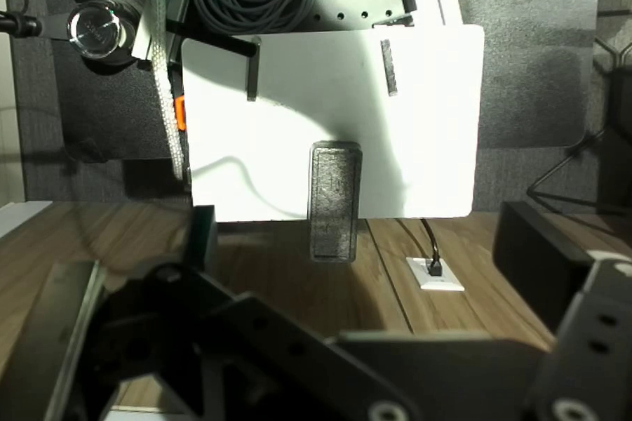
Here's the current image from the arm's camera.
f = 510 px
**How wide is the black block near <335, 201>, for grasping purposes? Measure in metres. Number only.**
0.054

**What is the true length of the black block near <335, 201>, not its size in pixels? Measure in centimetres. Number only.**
13.2

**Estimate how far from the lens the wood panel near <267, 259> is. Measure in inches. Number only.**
46.5

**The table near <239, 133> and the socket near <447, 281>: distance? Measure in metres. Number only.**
0.726

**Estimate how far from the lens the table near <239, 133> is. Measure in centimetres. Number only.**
55.0

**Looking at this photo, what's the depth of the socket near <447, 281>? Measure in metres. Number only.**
1.082

